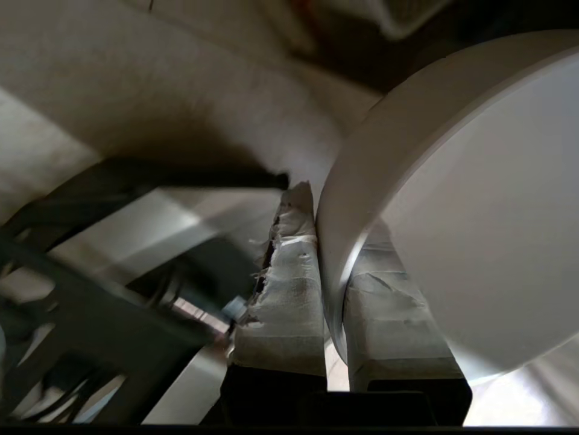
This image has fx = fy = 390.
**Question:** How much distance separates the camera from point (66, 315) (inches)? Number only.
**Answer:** 10.4

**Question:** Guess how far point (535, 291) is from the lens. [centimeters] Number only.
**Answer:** 14.6

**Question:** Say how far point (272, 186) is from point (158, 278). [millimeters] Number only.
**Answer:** 212

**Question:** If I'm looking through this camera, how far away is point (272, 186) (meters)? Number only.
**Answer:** 0.504

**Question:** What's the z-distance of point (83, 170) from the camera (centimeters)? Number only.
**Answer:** 63.5

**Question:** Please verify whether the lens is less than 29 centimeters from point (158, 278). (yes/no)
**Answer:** no

